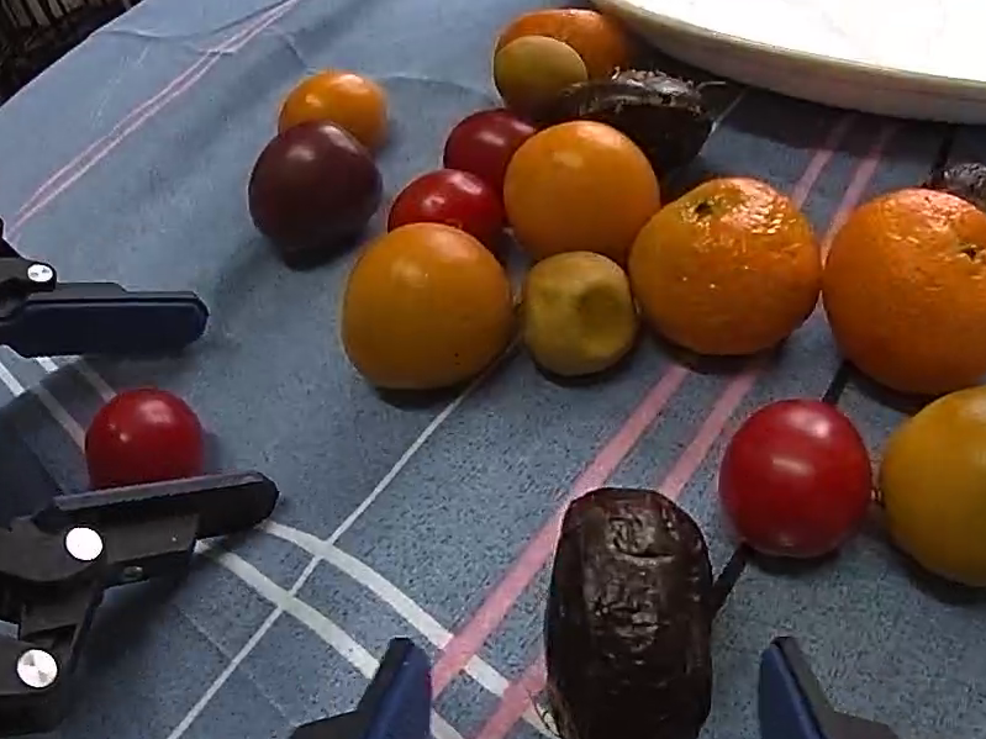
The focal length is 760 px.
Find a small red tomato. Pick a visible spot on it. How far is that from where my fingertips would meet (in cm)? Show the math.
Where the fingertips would meet: at (603, 672), depth ~ 12.9 cm
Small red tomato: at (794, 483), depth ~ 12.9 cm
Forward = object depth - fingertip depth = 12.9 - 12.9 = 0.0 cm
Right of the fingertips ~ 3.3 cm
Down from the fingertips ~ -3.3 cm
Distance = sqrt(forward**2 + right**2 + down**2) = sqrt(0.0**2 + 3.3**2 + (-3.3)**2) = 4.7 cm
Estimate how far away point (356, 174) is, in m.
0.192
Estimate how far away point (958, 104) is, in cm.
18.4
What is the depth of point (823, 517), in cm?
12.9
